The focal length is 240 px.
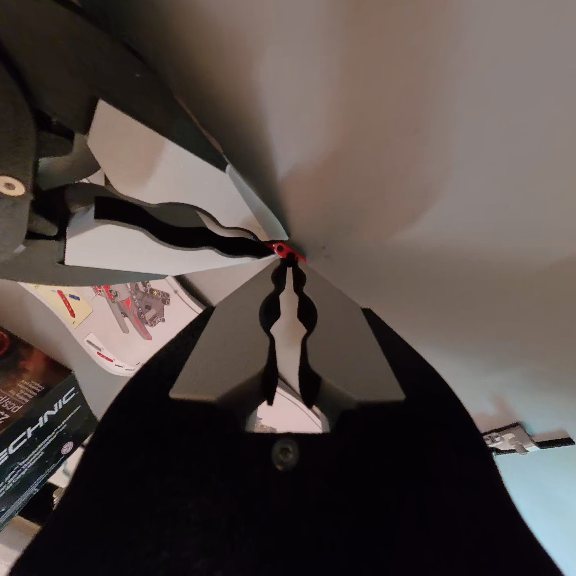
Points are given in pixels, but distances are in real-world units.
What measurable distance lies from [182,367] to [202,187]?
0.222 feet

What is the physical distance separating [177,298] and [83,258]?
0.276ft

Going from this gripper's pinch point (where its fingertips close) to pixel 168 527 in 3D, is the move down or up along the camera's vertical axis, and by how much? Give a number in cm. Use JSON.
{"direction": "down", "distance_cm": 5.5}

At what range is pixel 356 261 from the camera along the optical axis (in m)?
0.16

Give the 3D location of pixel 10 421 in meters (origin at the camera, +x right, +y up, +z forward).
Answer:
(-0.234, -0.112, 0.204)

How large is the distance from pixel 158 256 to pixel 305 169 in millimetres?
90

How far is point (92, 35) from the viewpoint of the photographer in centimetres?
5.7

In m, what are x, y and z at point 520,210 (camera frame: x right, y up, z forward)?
(0.126, 0.042, 0.131)

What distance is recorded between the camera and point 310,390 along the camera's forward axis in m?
0.07

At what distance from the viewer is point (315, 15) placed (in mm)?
107

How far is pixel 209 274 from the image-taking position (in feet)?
0.58

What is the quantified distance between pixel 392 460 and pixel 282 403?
0.19 meters

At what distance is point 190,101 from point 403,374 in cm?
16.2

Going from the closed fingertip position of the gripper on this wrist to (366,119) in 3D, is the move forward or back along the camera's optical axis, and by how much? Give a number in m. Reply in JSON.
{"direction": "back", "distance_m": 0.031}

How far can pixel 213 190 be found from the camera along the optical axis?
0.10m

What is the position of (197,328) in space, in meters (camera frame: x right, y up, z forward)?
(-0.032, -0.015, 0.086)

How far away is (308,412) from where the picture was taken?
228mm

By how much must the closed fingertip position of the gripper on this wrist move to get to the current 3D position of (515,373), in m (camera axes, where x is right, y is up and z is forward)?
(0.169, -0.078, 0.027)

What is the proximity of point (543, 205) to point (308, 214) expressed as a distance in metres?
0.12

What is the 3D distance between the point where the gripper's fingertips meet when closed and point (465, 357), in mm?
150

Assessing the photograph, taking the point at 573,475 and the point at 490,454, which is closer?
the point at 490,454

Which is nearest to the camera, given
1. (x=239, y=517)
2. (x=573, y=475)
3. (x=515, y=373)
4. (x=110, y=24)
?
(x=239, y=517)

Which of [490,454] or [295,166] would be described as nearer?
[490,454]

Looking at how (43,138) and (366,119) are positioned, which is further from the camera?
(366,119)

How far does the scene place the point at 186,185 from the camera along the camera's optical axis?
0.09 meters

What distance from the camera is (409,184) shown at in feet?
0.43

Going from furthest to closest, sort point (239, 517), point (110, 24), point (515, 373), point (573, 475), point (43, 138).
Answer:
point (573, 475)
point (515, 373)
point (110, 24)
point (43, 138)
point (239, 517)
